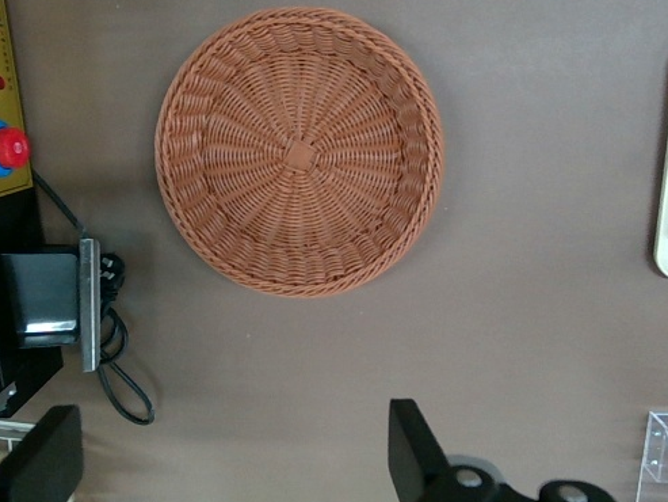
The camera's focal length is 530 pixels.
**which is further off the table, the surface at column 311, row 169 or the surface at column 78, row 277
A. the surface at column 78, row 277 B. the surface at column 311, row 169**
A.

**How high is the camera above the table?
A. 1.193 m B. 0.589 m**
B.

